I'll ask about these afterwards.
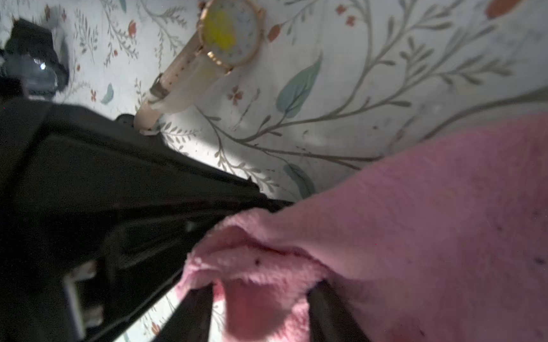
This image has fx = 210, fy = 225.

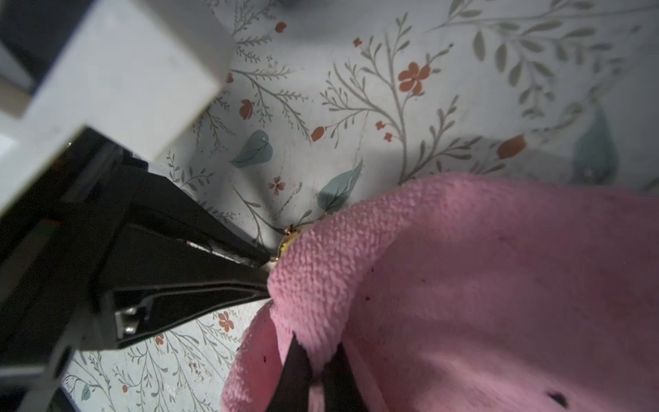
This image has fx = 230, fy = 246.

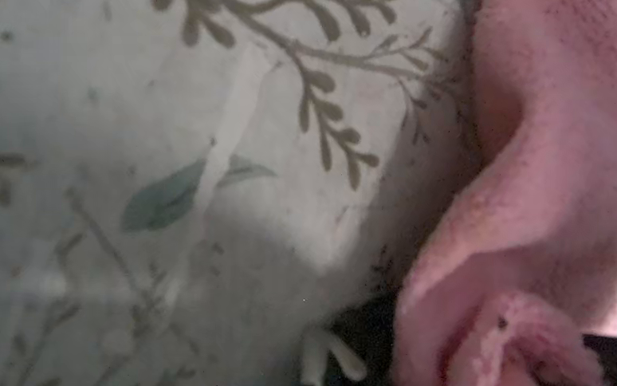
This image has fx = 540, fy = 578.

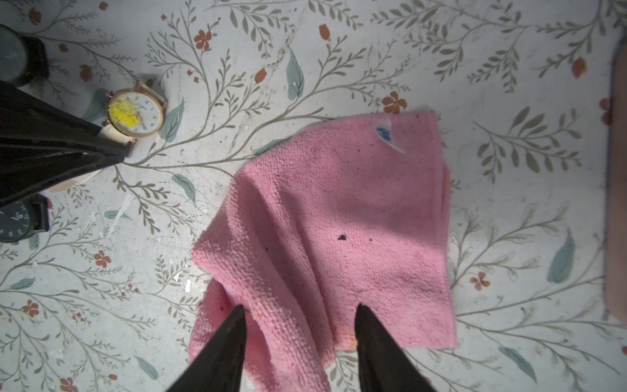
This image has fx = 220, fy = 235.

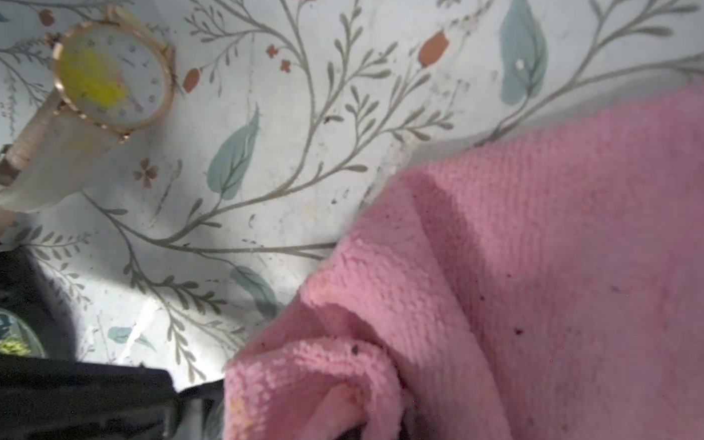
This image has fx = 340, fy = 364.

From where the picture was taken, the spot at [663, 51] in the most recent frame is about 3 inches away.
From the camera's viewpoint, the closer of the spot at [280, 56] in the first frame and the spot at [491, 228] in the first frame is the spot at [491, 228] in the first frame.
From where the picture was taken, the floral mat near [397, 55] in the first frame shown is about 3 inches away.
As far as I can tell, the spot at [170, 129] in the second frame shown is 2 inches from the camera.
